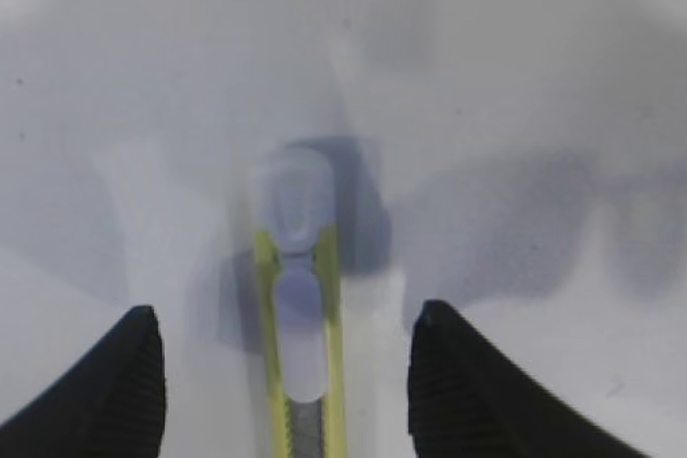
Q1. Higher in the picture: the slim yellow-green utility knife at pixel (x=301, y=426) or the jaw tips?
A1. the jaw tips

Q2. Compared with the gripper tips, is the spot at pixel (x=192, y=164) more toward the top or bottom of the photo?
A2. top

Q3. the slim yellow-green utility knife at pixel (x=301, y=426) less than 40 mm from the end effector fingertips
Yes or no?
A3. yes

